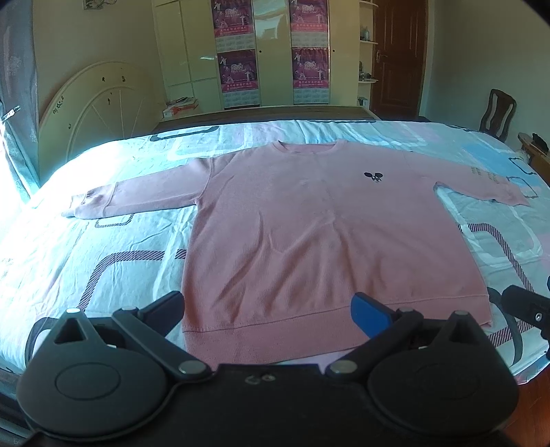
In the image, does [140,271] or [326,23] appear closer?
[140,271]

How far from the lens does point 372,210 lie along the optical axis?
1.488 feet

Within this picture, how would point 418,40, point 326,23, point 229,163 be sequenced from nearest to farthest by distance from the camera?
point 229,163 → point 326,23 → point 418,40

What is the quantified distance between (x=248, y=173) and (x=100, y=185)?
42.9 cm

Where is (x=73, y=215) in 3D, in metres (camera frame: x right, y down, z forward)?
(-0.493, -0.045, 0.508)

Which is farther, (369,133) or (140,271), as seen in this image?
(369,133)

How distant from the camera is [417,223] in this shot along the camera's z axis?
1.383 feet

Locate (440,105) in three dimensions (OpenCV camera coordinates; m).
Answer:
(2.326, -1.738, 2.570)

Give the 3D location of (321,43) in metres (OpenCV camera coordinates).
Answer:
(0.541, -1.959, 2.079)

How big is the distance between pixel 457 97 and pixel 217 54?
2.864 meters

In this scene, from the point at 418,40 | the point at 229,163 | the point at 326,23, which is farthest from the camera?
the point at 418,40

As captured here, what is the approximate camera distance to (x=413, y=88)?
277.4 cm

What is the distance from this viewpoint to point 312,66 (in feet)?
7.411

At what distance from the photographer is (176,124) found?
2.027m

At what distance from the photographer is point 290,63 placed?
223.1 cm

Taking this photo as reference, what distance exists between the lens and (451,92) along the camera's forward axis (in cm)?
227.0

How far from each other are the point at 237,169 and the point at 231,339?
41.0cm

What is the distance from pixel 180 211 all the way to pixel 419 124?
0.888 m

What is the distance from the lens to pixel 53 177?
2.122ft

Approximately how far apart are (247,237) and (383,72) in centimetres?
342.4

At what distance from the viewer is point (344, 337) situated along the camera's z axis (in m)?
0.285

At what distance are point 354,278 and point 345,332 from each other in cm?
8.6
